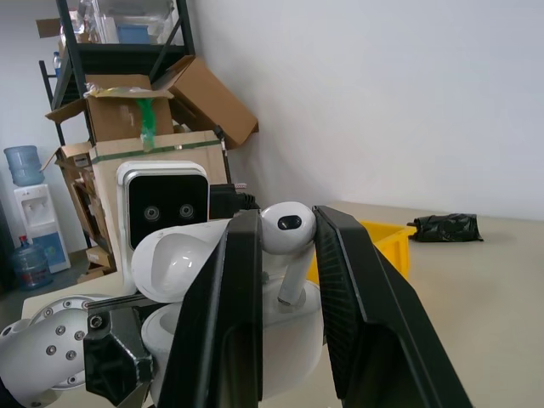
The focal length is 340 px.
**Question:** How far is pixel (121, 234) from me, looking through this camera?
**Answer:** about 17 centimeters

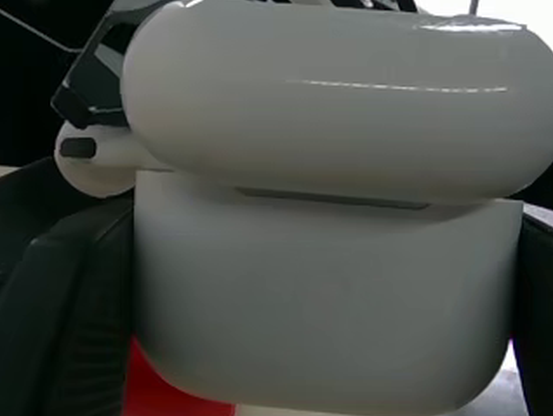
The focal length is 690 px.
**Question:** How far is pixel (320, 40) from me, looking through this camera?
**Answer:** about 8 centimeters

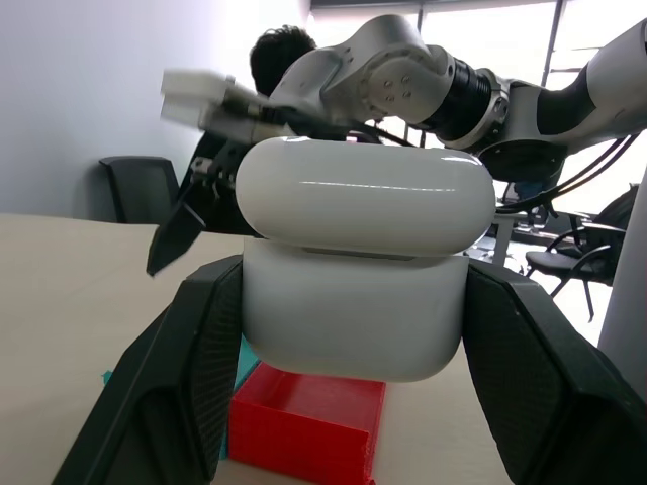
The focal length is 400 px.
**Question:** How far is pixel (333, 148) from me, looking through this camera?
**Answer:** about 8 centimeters

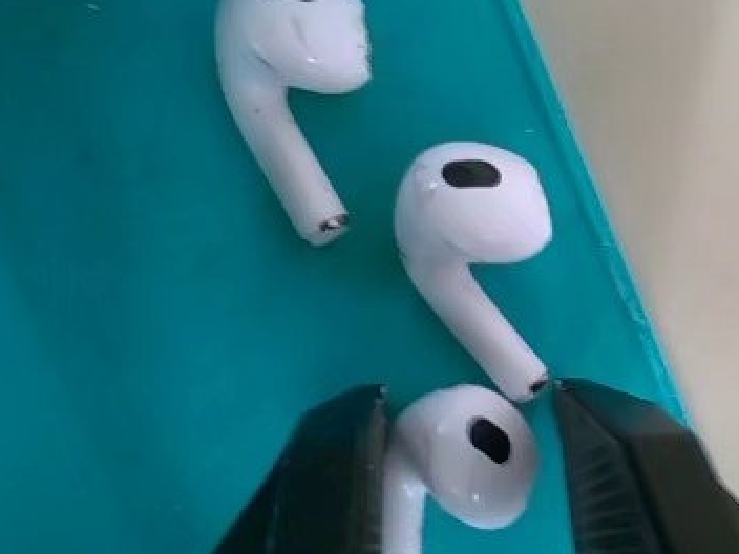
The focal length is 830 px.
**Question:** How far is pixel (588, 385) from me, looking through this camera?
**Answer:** about 9 centimeters

